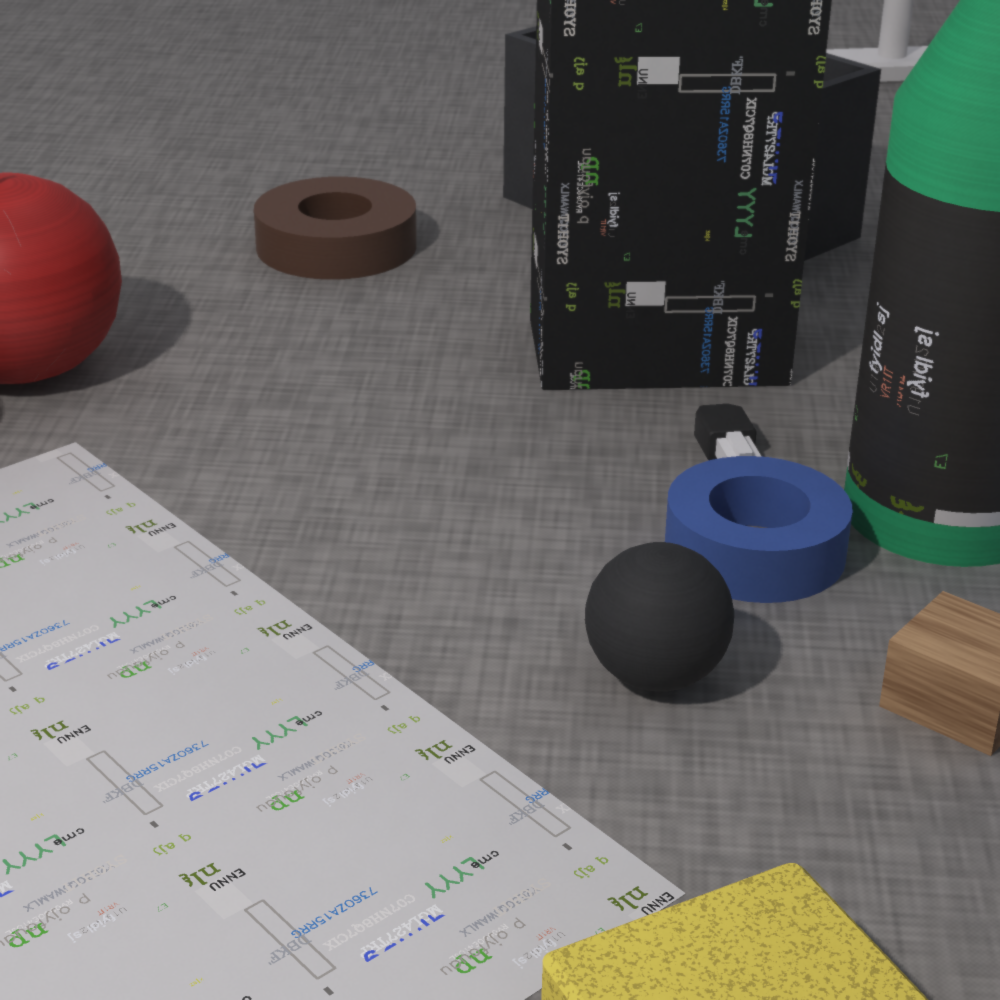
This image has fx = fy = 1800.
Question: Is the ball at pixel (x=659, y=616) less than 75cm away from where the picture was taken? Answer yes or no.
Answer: Yes

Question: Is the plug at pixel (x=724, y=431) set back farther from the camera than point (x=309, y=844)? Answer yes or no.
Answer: Yes

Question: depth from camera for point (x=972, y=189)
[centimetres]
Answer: 51.0

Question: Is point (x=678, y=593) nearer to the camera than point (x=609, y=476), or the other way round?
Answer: point (x=678, y=593)

